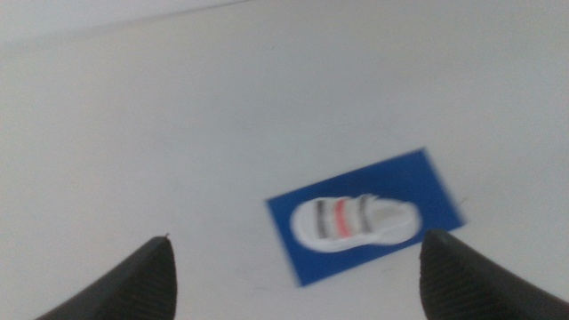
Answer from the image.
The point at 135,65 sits 52.7 centimetres from the camera.
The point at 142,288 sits 9.5 centimetres from the camera.
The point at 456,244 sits 10.3 centimetres from the camera.
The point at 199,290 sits 41.2 centimetres from the camera.
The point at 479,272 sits 8.9 centimetres from the camera.
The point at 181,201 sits 45.4 centimetres from the camera.
